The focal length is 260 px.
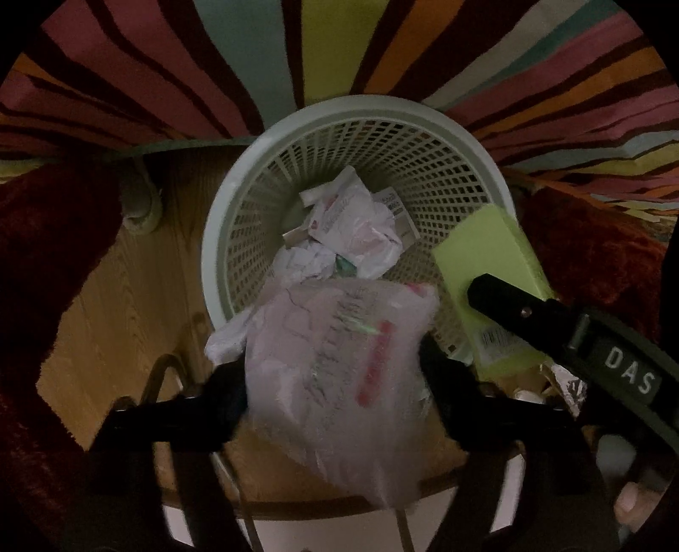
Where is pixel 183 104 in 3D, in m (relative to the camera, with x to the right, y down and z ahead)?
(-0.101, -0.112, 0.120)

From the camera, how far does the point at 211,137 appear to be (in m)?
0.197

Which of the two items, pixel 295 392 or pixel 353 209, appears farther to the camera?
pixel 353 209

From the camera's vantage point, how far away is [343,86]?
0.407 ft

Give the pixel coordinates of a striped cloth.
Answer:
[296,51]

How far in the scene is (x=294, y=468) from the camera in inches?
21.04

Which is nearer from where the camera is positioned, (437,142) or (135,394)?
(437,142)

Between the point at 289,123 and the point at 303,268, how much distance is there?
17.3 cm

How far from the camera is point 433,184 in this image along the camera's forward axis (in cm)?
24.2

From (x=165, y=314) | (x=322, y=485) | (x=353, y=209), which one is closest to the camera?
(x=353, y=209)

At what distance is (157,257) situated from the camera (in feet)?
1.173

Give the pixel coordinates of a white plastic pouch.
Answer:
[339, 361]

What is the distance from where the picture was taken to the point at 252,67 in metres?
0.093

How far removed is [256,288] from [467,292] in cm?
18.2

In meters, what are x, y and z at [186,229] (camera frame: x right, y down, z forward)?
(-0.238, -0.073, 0.355)

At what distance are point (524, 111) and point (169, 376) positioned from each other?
60.9cm

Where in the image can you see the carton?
[496,254]

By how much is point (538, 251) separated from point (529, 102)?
0.223 metres

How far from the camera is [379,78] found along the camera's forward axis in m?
0.113

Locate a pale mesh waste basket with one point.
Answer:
(211,254)

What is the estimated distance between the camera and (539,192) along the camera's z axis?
0.258m
